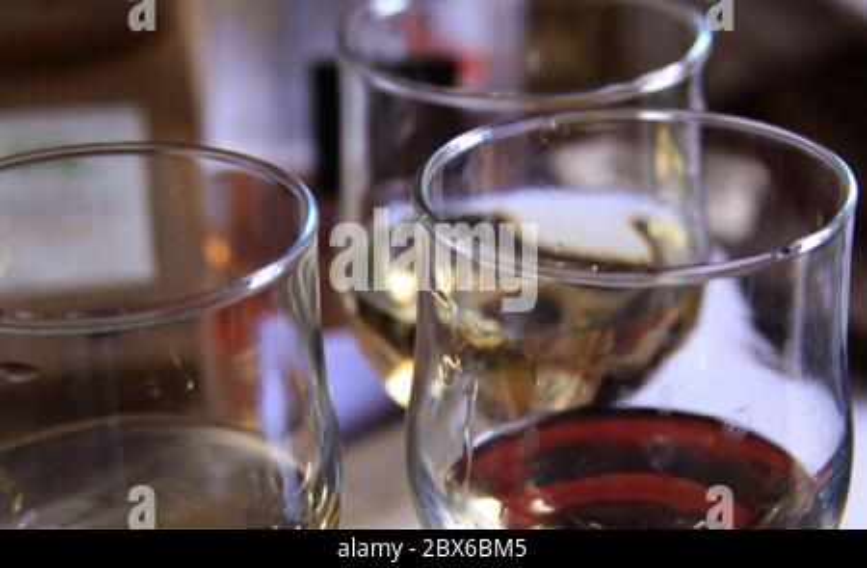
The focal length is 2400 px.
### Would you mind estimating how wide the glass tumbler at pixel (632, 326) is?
Around 6.9 centimeters.

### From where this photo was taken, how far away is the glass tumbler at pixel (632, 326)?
Around 37.9 centimeters.

